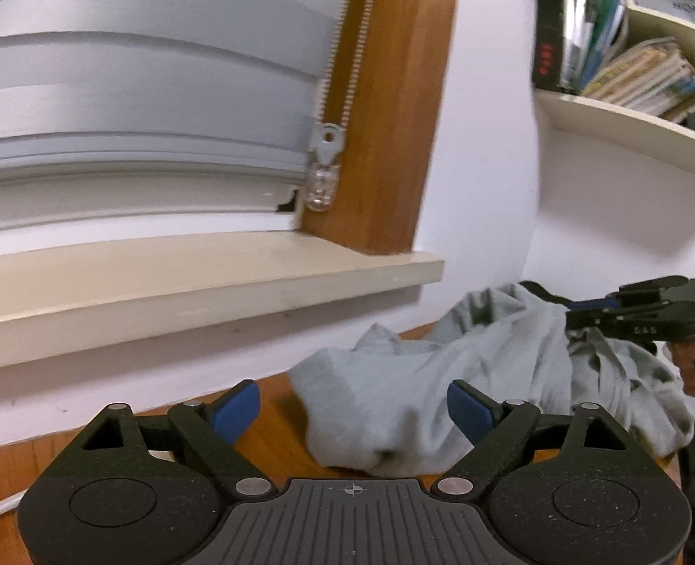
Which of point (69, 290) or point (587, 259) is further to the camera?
point (587, 259)

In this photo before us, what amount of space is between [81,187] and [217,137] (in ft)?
0.426

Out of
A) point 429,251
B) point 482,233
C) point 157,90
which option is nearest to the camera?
point 157,90

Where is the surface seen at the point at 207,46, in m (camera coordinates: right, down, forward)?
(-0.123, -0.208, 0.228)

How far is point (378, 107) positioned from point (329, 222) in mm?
136

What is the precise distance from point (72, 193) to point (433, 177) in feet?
1.344

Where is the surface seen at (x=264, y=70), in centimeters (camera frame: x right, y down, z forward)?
(-8.1, -20.5, 27.7)

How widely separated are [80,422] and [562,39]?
92.0 cm

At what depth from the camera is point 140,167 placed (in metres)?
0.232

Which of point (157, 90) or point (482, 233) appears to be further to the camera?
point (482, 233)

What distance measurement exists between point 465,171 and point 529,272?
47.0 cm

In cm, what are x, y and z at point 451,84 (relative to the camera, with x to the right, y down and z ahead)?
(14.1, -27.3, 39.8)

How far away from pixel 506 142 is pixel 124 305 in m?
0.620

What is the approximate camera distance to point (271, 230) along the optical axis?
0.387 m

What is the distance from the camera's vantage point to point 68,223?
21.5cm

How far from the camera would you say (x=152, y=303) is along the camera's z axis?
179 mm

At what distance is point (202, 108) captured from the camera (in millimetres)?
252

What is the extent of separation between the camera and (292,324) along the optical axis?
31.8cm

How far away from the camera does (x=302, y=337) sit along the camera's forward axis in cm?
33.2

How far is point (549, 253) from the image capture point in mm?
767

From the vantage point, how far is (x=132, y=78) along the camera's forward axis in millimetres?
196

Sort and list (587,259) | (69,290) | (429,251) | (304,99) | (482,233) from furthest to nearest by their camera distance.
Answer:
(587,259) → (482,233) → (429,251) → (304,99) → (69,290)
